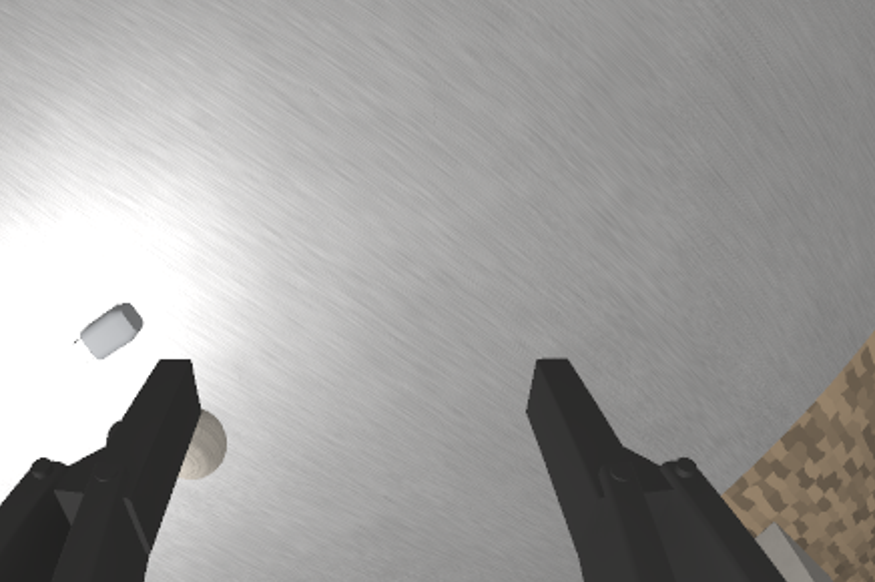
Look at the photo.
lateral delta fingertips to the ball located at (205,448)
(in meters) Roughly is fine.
0.07 meters left
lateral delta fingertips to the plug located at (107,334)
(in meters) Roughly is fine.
0.12 meters left
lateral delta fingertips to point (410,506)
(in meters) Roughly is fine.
0.03 meters right
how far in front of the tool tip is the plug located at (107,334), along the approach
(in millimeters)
94 millimeters
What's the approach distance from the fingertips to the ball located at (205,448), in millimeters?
75 millimeters
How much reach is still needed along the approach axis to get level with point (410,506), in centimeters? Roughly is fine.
10 centimeters
